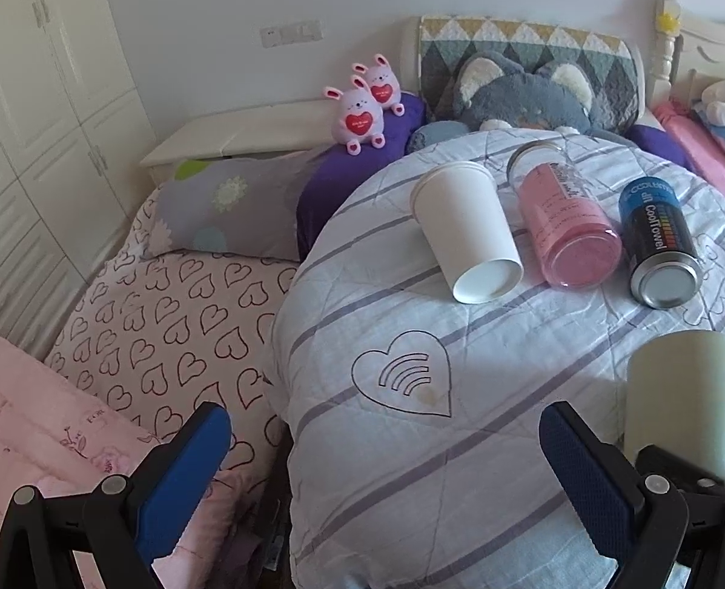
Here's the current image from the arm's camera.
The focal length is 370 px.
white paper cup visible? Return a boolean.
true
Which is farther away in this picture, point column 615, row 545 or point column 370, row 237?
point column 370, row 237
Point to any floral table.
not in this picture
Where in the image can you see the blue tin can?
column 660, row 245
What is the depth value of point column 131, row 449?
48.6 centimeters
